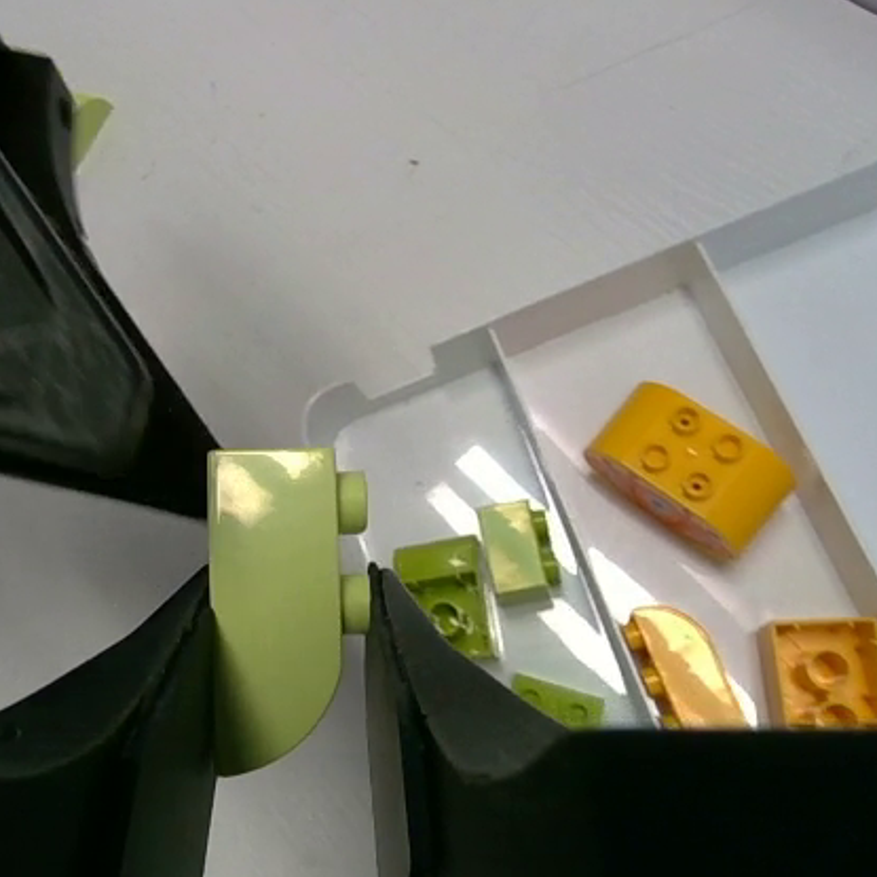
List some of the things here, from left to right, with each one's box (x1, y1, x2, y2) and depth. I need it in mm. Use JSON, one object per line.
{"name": "green toy block", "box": [393, 537, 495, 659], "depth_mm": 302}
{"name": "yellow toy block", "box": [585, 382, 795, 558], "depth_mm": 268}
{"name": "yellow toy block", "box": [623, 607, 748, 727], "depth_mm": 263}

